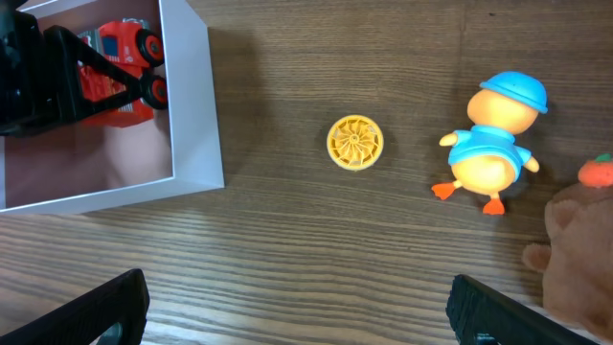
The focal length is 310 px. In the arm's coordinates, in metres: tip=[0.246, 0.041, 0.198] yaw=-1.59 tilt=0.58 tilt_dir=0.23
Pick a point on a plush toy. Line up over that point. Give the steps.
Plush toy: at (573, 262)
Where the gripper would land: (339, 235)
Gap right in the image ≈ 0.173 m
Gap up in the image ≈ -0.013 m
Image right, in the arm's axes = (cos(yaw), sin(yaw)) = (cos(-1.59), sin(-1.59)) = (-0.019, -1.000)
Image up, in the arm's axes = (-sin(yaw), cos(yaw)) = (1.000, -0.019)
Move = gap right × image right + gap up × image up = 0.173 × (-0.019, -1.000) + (-0.013) × (1.000, -0.019) = (-0.016, -0.173) m
Target = tip + move = (0.246, 0.041) + (-0.016, -0.173) = (0.230, -0.132) m
Length of the move = √((-0.016)² + (-0.173)²) = 0.174 m
Lined up before moving (within 0.02 m)? 0.174 ≥ 0.02, so no
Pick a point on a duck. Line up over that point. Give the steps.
Duck: at (508, 104)
Where the gripper would land: (339, 235)
Gap right in the image ≈ 0.138 m
Gap up in the image ≈ 0.109 m
Image right, in the arm's axes = (cos(yaw), sin(yaw)) = (cos(-1.59), sin(-1.59)) = (-0.019, -1.000)
Image up, in the arm's axes = (-sin(yaw), cos(yaw)) = (1.000, -0.019)
Move = gap right × image right + gap up × image up = 0.138 × (-0.019, -1.000) + 0.109 × (1.000, -0.019) = (0.106, -0.140) m
Target = tip + move = (0.246, 0.041) + (0.106, -0.140) = (0.352, -0.099) m
Length of the move = √(0.106² + (-0.140)²) = 0.176 m
Lined up before moving (within 0.02 m)? 0.176 ≥ 0.02, so no
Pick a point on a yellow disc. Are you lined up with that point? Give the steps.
Yellow disc: at (354, 135)
Where the gripper would land: (339, 235)
Gap right in the image ≈ 0.016 m
Gap up in the image ≈ 0.092 m
Image right, in the arm's axes = (cos(yaw), sin(yaw)) = (cos(-1.59), sin(-1.59)) = (-0.019, -1.000)
Image up, in the arm's axes = (-sin(yaw), cos(yaw)) = (1.000, -0.019)
Move = gap right × image right + gap up × image up = 0.016 × (-0.019, -1.000) + 0.092 × (1.000, -0.019) = (0.092, -0.018) m
Target = tip + move = (0.246, 0.041) + (0.092, -0.018) = (0.338, 0.023) m
Length of the move = √(0.092² + (-0.018)²) = 0.094 m
Lined up (within 0.02 m)? 0.094 ≥ 0.02, so no
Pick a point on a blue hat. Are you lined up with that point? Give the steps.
Blue hat: at (515, 85)
Where the gripper would land: (339, 235)
Gap right in the image ≈ 0.143 m
Gap up in the image ≈ 0.123 m
Image right, in the arm's axes = (cos(yaw), sin(yaw)) = (cos(-1.59), sin(-1.59)) = (-0.019, -1.000)
Image up, in the arm's axes = (-sin(yaw), cos(yaw)) = (1.000, -0.019)
Move = gap right × image right + gap up × image up = 0.143 × (-0.019, -1.000) + 0.123 × (1.000, -0.019) = (0.120, -0.145) m
Target = tip + move = (0.246, 0.041) + (0.120, -0.145) = (0.366, -0.104) m
Length of the move = √(0.120² + (-0.145)²) = 0.188 m
Lined up (within 0.02 m)? 0.188 ≥ 0.02, so no
